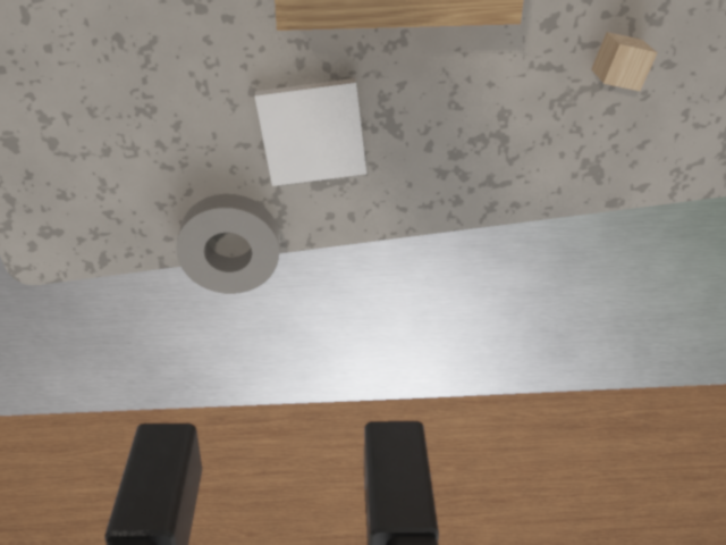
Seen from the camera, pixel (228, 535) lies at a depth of 214.9cm.
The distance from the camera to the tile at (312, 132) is 46.9cm.
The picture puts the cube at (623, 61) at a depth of 44.1cm.
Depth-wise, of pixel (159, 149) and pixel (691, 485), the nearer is pixel (159, 149).
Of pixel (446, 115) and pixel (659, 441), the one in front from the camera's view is pixel (446, 115).
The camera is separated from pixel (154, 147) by 47.6cm.
